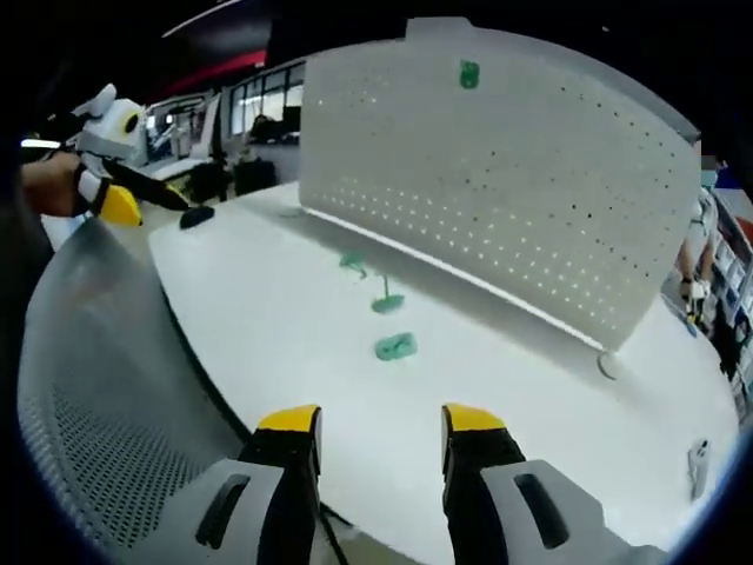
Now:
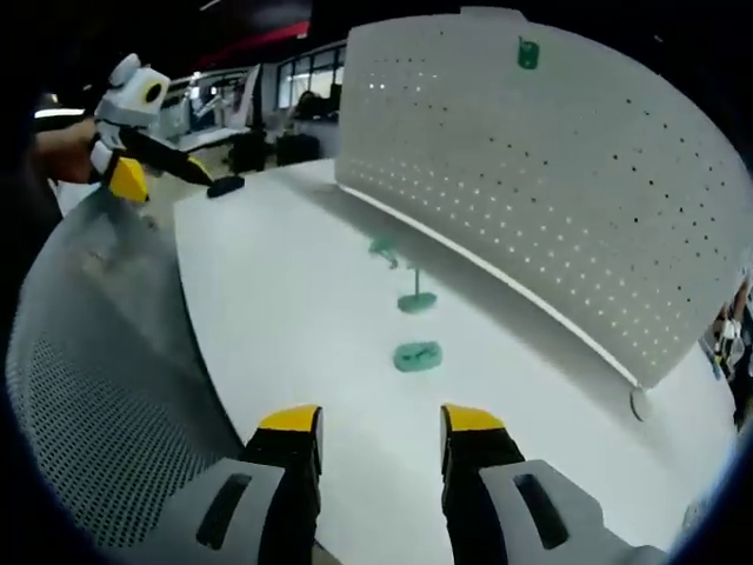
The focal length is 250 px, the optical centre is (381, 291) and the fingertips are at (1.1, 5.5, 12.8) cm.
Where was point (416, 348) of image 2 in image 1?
[394, 340]
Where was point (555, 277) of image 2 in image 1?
[508, 267]
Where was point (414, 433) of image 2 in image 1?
[403, 411]
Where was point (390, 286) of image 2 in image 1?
[361, 293]
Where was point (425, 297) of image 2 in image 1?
[394, 298]
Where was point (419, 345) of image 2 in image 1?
[396, 338]
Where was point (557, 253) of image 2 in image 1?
[507, 247]
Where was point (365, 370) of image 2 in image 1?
[351, 364]
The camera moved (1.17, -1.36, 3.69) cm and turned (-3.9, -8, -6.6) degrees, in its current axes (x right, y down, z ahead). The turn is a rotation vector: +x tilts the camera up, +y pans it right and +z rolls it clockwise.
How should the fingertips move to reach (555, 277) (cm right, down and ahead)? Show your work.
In image 1: (508, 267)
Lens distortion: too large to triangulate
Estimated depth ≈ 26.8 cm
Right of the camera ≈ 22.8 cm
Down from the camera ≈ -1.8 cm
From the fingertips = (right, down, depth) - fingertips = (22.8, -1.8, 26.8) - (1.1, 5.5, 12.8) = (21.7, -7.3, 14.0) cm
Is that point where the fingertips would close? no
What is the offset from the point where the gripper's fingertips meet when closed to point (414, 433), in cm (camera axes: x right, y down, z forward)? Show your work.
In image 1: (403, 411)
Lens distortion: too large to triangulate
Estimated depth ≈ 16.9 cm
Right of the camera ≈ 2.6 cm
Down from the camera ≈ 11.0 cm
From the fingertips = (right, down, depth) - fingertips = (2.6, 11.0, 16.9) - (1.1, 5.5, 12.8) = (1.5, 5.5, 4.1) cm
Is that point where the fingertips would close? no
